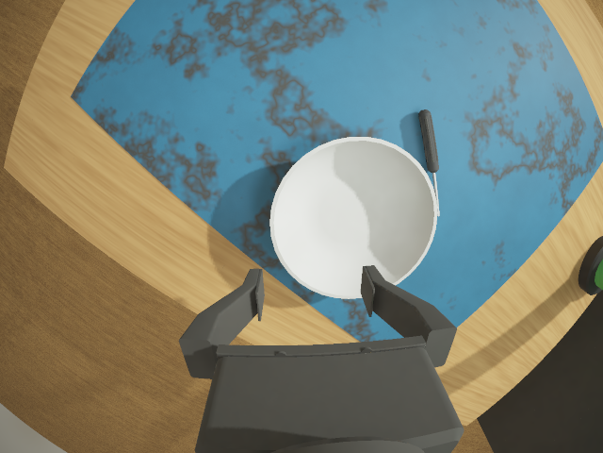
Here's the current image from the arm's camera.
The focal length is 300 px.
When the screwdriver seen at (x=430, y=147) and pixel (x=285, y=281) are compared by camera distance, the farther is pixel (x=285, y=281).
When pixel (x=463, y=388) and the bowl seen at (x=352, y=215) are compared by camera distance, the farther is pixel (x=463, y=388).
When pixel (x=163, y=358) and pixel (x=82, y=169) are compared by camera distance, the farther is pixel (x=163, y=358).
Along the camera's viewing axis, pixel (x=497, y=72) is 0.213 metres out.
Pixel (x=321, y=291) lies at roughly 0.248 metres from the camera.
The 3D distance between pixel (x=429, y=226) and the screwdriver seen at (x=430, y=147) comes to 0.065 metres.
Relative to the camera, pixel (x=429, y=226) sits at a depth of 0.235 metres.
